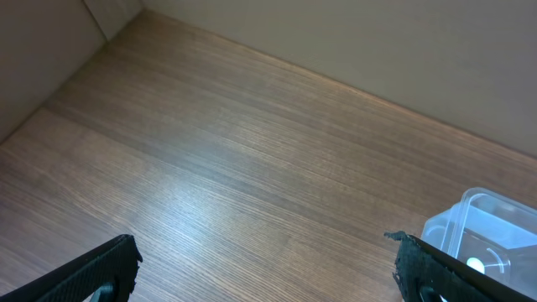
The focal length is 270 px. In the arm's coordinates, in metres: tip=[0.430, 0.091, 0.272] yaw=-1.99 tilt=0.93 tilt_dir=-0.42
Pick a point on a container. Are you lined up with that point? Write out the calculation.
Container: at (483, 231)
Going straight down, the gripper lands at: (265, 278)
Offset right in the image ~ 0.285 m
Offset up in the image ~ 0.056 m
Image right, in the arm's axes = (cos(yaw), sin(yaw)) = (cos(-1.99), sin(-1.99)) = (-0.407, -0.913)
Image up, in the arm's axes = (-sin(yaw), cos(yaw)) = (0.913, -0.407)
Move = offset right * image right + offset up * image up = 0.285 * (-0.407, -0.913) + 0.056 * (0.913, -0.407) = (-0.065, -0.283) m
Goal = tip + move = (0.430, 0.091) + (-0.065, -0.283) = (0.365, -0.192) m
Length of the move = sqrt((-0.065)**2 + (-0.283)**2) = 0.290 m
Lined up (within 0.02 m)? 0.290 >= 0.02, so no
